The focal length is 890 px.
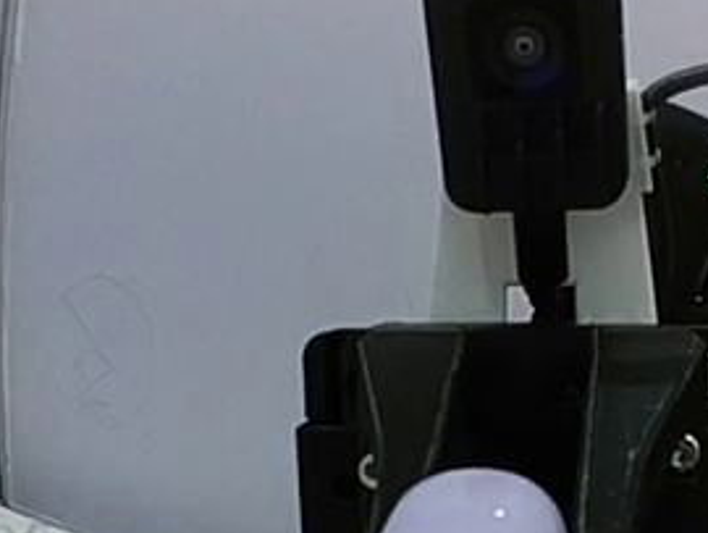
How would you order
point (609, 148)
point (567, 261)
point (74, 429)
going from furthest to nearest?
point (74, 429) > point (567, 261) > point (609, 148)

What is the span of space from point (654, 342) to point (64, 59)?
766mm

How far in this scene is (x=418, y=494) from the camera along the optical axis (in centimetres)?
9.2

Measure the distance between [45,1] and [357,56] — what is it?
0.334 meters

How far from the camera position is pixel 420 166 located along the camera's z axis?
0.696 meters

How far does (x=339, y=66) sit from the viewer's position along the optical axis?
709 mm

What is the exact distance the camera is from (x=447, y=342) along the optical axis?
165mm

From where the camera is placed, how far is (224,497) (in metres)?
0.812

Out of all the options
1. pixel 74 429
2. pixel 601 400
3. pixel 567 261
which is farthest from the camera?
pixel 74 429

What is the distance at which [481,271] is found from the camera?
0.191 m

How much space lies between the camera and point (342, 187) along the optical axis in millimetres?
723

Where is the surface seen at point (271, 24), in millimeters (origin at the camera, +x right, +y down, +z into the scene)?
(-71, -202, 725)

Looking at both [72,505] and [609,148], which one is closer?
[609,148]

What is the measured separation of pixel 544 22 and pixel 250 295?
0.631 metres

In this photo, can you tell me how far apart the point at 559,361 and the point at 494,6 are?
6.8 cm

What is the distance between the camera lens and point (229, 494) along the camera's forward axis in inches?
31.86

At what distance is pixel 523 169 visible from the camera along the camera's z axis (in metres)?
0.164

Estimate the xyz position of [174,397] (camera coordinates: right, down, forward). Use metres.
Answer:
(-0.170, 0.120, 0.816)

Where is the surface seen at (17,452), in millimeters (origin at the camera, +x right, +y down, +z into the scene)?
(-372, 194, 909)

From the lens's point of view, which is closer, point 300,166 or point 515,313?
point 515,313

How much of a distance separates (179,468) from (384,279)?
0.934 ft

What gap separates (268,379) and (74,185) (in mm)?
268

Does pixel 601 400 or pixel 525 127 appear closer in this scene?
pixel 601 400
